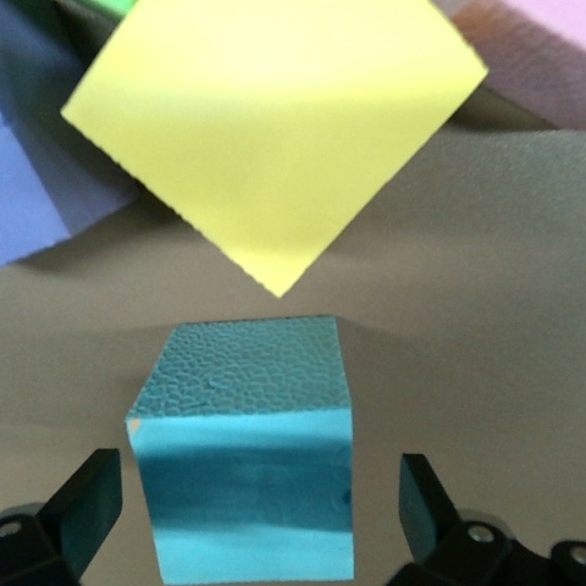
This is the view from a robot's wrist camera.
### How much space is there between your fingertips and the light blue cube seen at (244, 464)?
About 4.3 cm from the light blue cube seen at (244, 464).

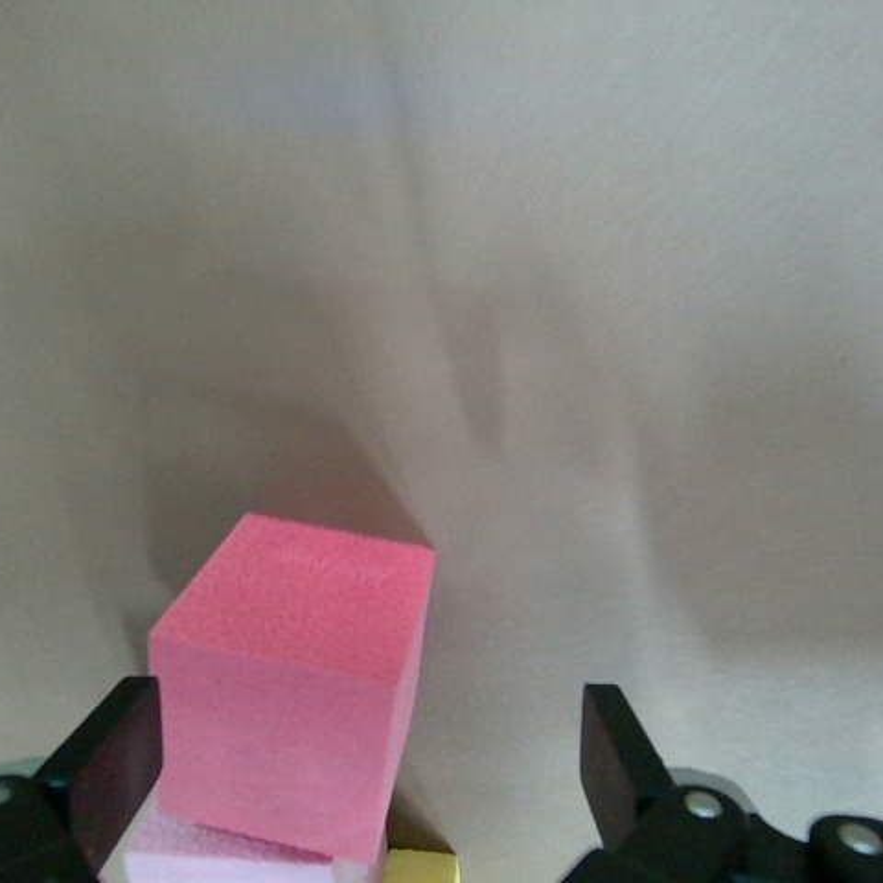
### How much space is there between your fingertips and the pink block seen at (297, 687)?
About 1.9 cm from the pink block seen at (297, 687).

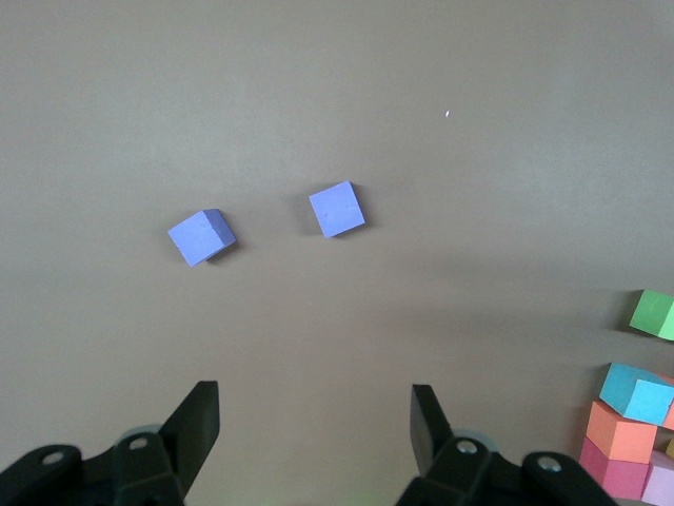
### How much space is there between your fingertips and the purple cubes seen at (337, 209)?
About 41.2 cm from the purple cubes seen at (337, 209).

